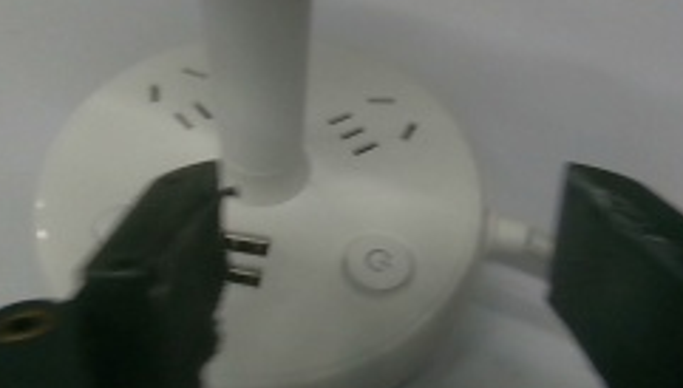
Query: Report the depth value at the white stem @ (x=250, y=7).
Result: 4.5 inches.
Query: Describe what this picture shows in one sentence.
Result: Two dark gripper fingers are on either side of a round white power outlet base with sockets, USB ports, a power button and an upright post, resting on a pale surface.
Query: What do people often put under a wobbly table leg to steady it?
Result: A folded piece of paper or cardboard
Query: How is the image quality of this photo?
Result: It is soft and slightly blurry, with dull, muted lighting.
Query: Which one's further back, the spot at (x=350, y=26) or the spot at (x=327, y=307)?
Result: The spot at (x=350, y=26).
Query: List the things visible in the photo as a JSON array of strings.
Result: ["round white base", "white post", "power sockets", "USB ports", "power button", "white cord", "dark gripper fingers", "pale surface"]
